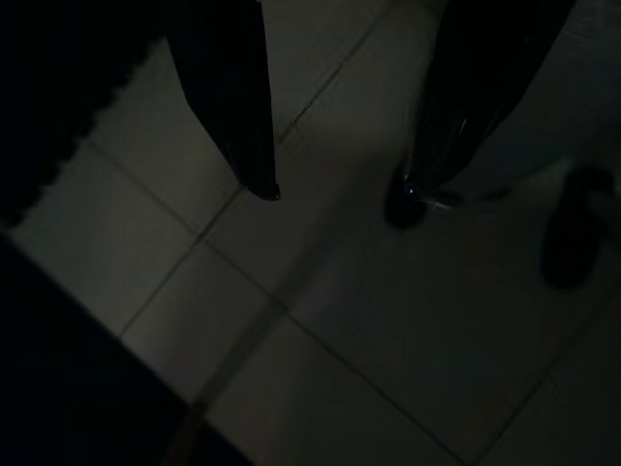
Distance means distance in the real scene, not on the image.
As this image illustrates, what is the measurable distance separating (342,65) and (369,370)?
20.81 inches

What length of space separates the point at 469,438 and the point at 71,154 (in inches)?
34.99

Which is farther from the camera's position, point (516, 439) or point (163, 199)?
point (163, 199)

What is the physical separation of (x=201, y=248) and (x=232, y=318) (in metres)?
0.14

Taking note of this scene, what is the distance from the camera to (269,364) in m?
0.66

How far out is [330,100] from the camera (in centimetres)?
69.0

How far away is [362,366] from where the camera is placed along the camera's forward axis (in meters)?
0.64

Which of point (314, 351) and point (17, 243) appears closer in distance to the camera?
point (314, 351)

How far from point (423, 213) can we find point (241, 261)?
1.058ft

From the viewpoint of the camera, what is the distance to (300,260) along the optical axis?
67.3 cm

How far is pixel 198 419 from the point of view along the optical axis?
622 millimetres

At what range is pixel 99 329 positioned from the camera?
2.328 ft

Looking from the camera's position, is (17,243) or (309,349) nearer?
(309,349)

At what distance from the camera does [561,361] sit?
611mm

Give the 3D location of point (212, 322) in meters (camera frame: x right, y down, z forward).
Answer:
(-0.173, 0.158, 0.681)

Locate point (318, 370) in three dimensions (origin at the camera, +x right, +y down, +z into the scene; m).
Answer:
(0.014, 0.232, 0.651)

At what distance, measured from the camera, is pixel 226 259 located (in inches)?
27.19

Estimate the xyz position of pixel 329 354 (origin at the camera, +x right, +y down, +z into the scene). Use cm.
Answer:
(3.2, 20.5, 65.1)

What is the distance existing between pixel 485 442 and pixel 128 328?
63.9 cm

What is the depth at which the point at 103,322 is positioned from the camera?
71.1 cm

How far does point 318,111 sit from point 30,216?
0.61 metres
